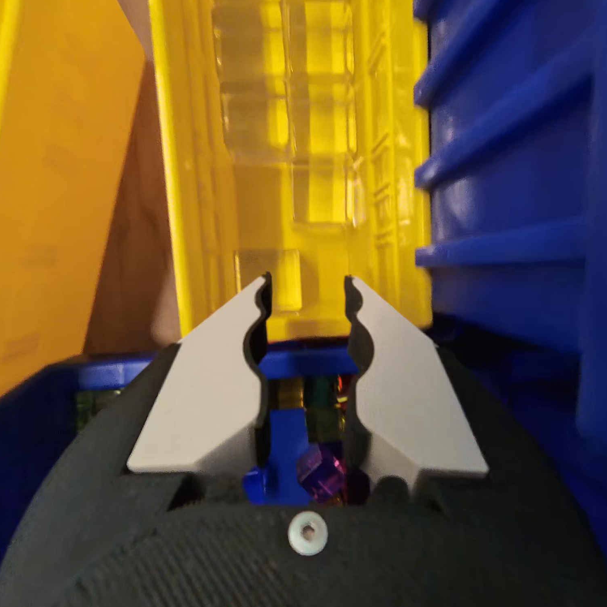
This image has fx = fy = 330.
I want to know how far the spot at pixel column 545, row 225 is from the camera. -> ~6.8 centimeters
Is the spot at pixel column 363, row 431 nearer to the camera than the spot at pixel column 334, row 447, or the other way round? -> the spot at pixel column 363, row 431
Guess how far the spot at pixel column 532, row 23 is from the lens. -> ~7.5 centimeters
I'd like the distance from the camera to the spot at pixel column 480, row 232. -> ~9.8 centimeters
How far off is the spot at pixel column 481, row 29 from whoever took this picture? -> ~8.8 centimeters
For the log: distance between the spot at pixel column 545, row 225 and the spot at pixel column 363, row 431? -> ~5.8 centimeters
